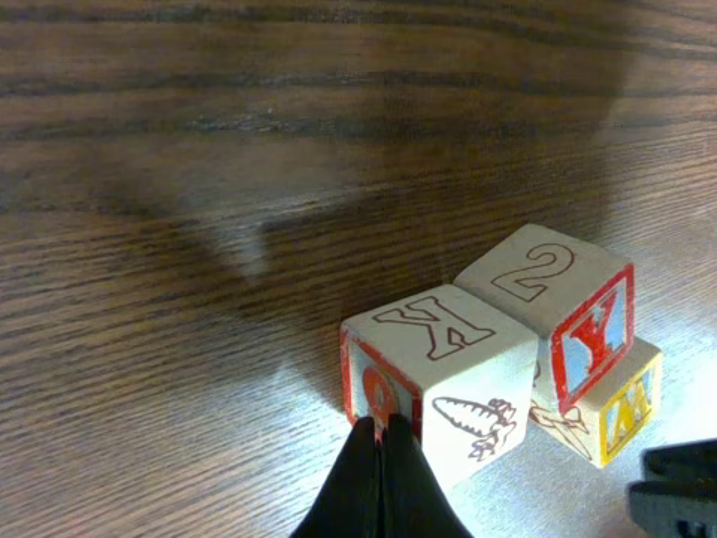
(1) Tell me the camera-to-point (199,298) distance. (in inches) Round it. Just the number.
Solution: 3
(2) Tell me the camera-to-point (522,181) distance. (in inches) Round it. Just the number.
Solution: 5
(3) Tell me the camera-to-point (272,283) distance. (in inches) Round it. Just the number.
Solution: 4
